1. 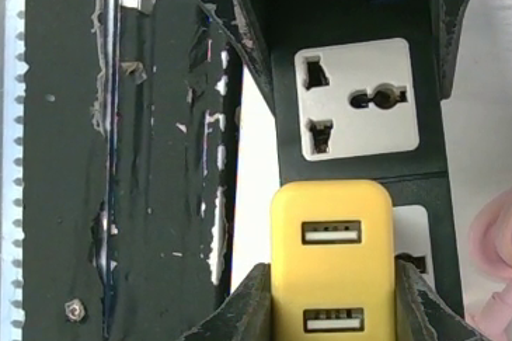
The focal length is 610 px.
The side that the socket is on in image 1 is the right.
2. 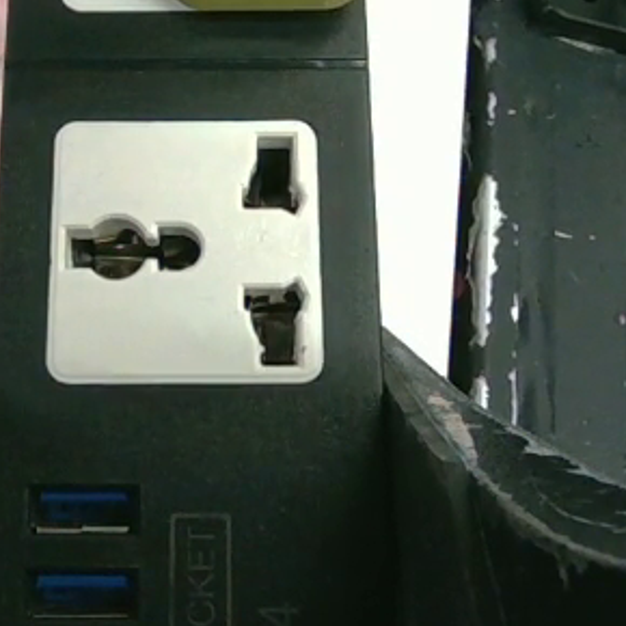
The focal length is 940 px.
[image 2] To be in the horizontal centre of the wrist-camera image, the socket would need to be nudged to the right.
